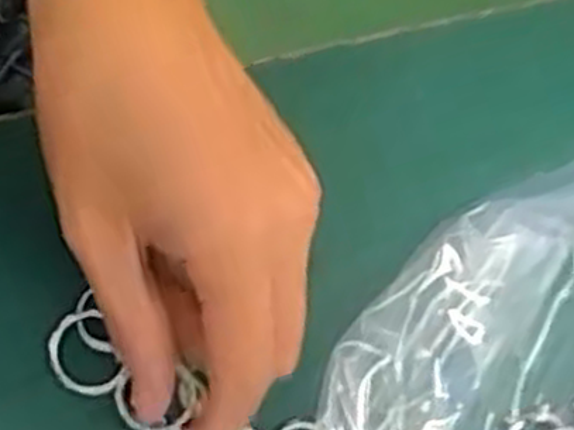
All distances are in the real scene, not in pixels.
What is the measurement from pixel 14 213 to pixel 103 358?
5.8 centimetres

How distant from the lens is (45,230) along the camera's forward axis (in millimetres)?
335

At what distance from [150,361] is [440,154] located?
0.12m

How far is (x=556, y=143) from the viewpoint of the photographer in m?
0.35

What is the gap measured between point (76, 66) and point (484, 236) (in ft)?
0.45

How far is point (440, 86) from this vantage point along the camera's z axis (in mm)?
352

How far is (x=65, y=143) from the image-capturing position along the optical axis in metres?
0.27

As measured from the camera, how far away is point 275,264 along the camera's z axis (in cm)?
26.7

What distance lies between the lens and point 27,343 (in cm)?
32.0

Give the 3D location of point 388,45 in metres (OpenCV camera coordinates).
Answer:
(0.033, -0.056, 0.356)

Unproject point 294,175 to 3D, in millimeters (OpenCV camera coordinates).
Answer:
(2, -10, 272)

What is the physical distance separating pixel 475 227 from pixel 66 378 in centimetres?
13.2

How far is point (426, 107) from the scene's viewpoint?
13.78 inches

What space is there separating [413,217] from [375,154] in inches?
0.96

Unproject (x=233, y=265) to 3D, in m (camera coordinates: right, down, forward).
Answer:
(-0.013, 0.013, 0.263)

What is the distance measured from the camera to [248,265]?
0.26 metres

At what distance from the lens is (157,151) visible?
0.853 ft

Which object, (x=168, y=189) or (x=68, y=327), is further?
(x=68, y=327)

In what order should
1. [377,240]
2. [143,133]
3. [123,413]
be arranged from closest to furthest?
[143,133]
[123,413]
[377,240]

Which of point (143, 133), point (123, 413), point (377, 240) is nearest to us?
point (143, 133)

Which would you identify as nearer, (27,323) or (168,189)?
(168,189)
